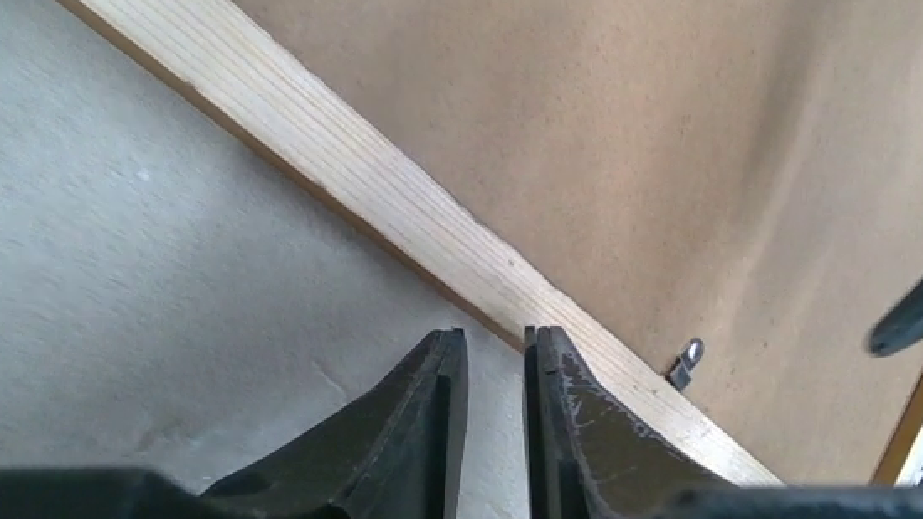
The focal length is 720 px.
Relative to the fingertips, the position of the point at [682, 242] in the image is higher.
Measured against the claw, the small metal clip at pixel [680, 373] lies right.
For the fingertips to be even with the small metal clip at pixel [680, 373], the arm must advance 22mm.
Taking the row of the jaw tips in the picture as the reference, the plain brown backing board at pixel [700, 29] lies above it.
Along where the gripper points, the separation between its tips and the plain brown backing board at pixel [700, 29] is 81mm.
